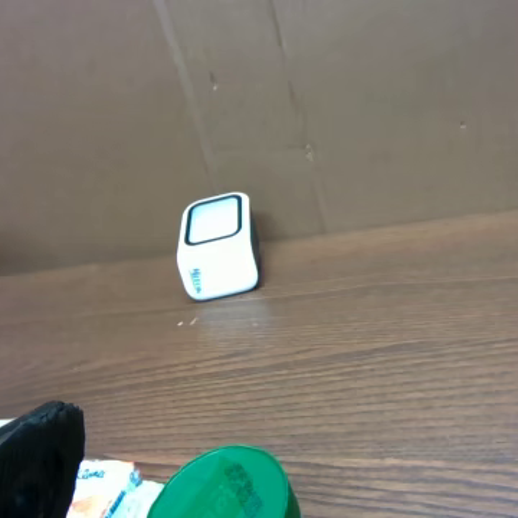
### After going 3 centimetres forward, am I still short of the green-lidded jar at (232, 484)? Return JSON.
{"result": true}

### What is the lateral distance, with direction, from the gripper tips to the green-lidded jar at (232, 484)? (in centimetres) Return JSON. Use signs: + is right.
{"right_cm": -3.2}

